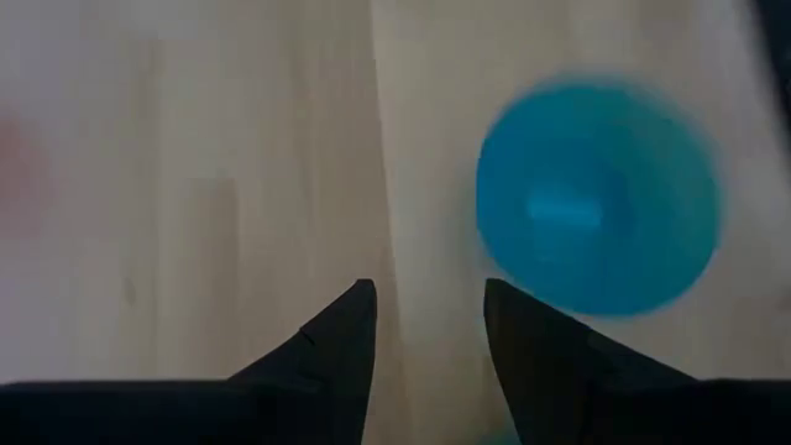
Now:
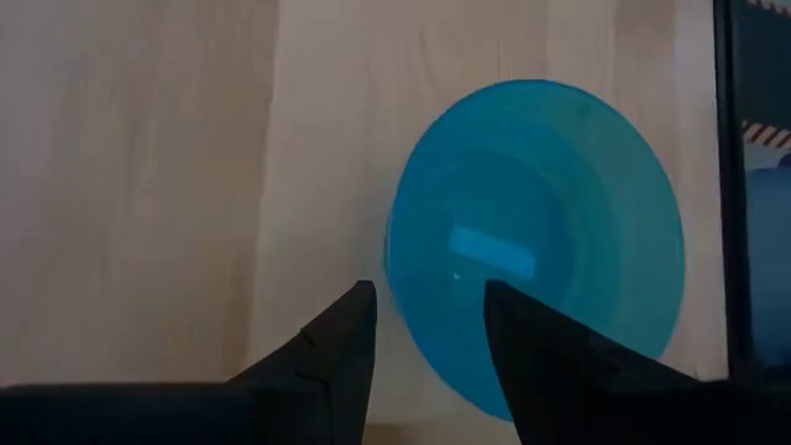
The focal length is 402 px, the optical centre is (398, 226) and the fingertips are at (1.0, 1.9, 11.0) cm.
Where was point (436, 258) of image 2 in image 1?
[521, 231]
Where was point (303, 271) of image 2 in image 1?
[426, 257]
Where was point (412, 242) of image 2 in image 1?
[497, 223]
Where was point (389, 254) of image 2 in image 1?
[483, 233]
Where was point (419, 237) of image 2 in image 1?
[502, 219]
